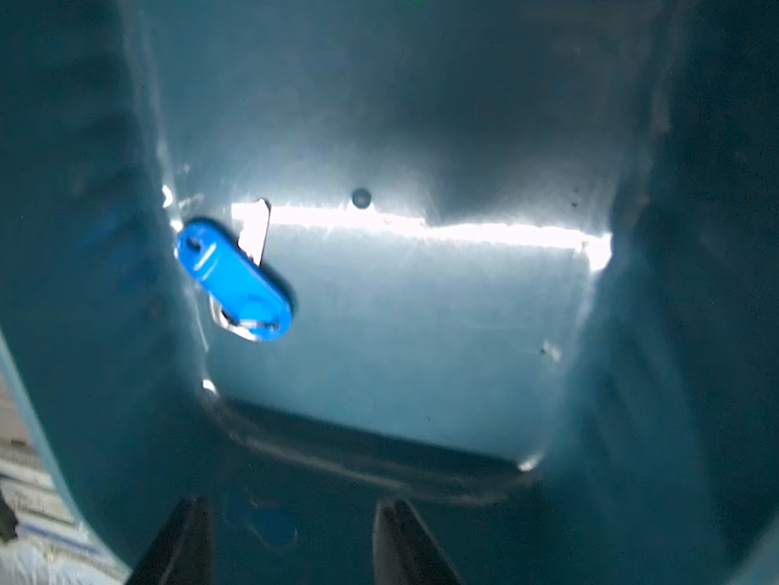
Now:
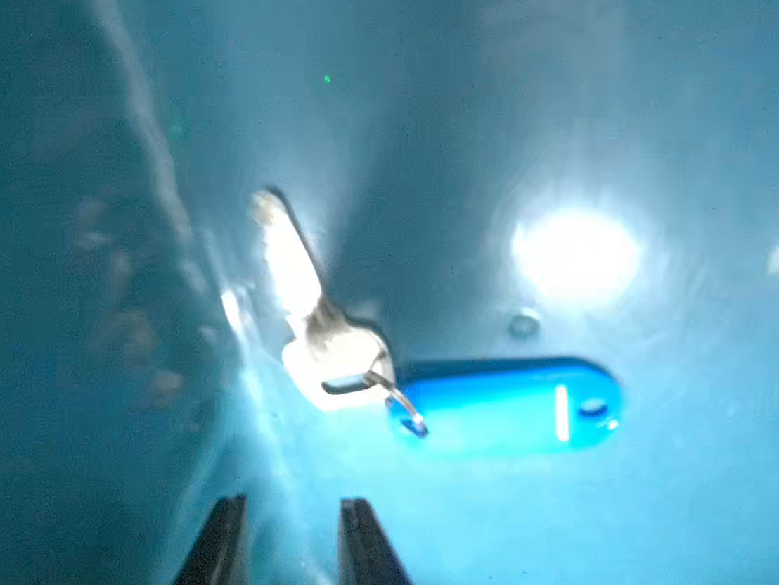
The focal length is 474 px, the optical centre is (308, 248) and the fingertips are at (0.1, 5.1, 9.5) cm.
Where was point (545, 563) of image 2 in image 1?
[364, 392]
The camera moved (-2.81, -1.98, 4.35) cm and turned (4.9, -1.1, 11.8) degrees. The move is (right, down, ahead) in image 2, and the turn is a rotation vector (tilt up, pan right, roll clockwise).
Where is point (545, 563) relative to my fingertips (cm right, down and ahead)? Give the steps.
Same point in image 1: (364, 392)
Lens distortion: small
Corrected for the turn = (364, 392) rotated by (-4.9, 1.1, -11.8) degrees = (408, 422)
Shift in y = 422 - 563 = -141 px
Pixels from centre = 422 - 248 = 174 px
Depth = (focal length · move down - pixels from centre · move ahead) / shift = (474 · (-1.98) - 174 · 4.35) / (-141) = (-938.52 - 756.9) / (-141) = -1695.42 / (-141) = 12.0 cm
Right of the camera ≈ 6.0 cm
Down from the camera ≈ 7.4 cm
Offset = (right, down, depth) - fingertips = (6.0, 7.4, 12.0) - (0.1, 5.1, 9.5) = (5.9, 2.3, 2.5) cm
Between the fingers? no
